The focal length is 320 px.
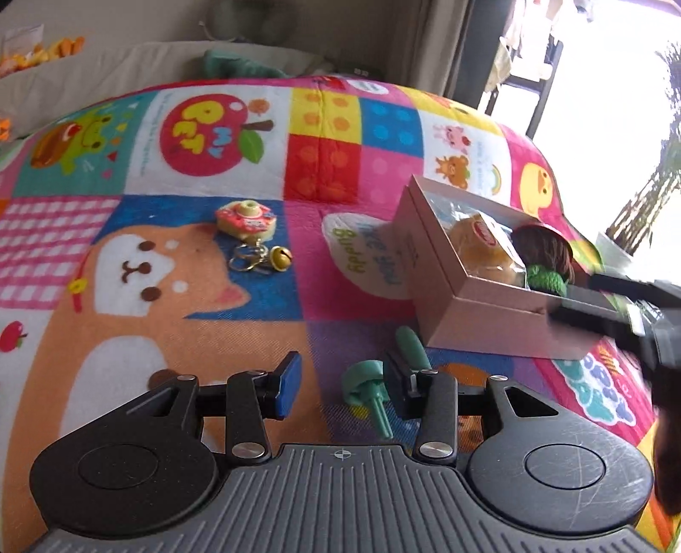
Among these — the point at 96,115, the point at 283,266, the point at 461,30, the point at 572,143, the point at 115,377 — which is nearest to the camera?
the point at 115,377

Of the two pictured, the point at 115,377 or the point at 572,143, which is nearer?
the point at 115,377

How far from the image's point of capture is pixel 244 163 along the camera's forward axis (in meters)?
0.349

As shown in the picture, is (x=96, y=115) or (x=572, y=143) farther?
(x=572, y=143)

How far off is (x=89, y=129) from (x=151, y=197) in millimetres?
160

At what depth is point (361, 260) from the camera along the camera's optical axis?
0.985ft

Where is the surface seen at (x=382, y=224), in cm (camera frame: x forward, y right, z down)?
(36.7, 4.7, -6.6)

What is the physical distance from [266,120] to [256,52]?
2.231 feet

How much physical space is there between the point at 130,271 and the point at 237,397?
19.5 cm

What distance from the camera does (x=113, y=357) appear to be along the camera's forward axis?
0.156m

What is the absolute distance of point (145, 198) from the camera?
302 mm

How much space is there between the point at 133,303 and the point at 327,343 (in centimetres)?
14.3

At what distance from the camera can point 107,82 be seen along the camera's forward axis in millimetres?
659

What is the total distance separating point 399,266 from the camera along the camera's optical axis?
305 millimetres

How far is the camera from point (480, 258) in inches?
8.83

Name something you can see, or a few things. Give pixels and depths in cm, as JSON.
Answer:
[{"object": "colourful patchwork mat", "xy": [212, 327], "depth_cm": 19.7}, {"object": "pink cardboard box", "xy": [476, 310], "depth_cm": 20.5}, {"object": "wrapped orange bun", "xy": [481, 242], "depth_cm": 22.6}, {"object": "gold bell", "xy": [281, 259], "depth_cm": 25.6}]

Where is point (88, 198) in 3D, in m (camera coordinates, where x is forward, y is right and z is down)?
(0.278, -0.300, -0.098)

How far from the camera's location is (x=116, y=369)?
150 millimetres
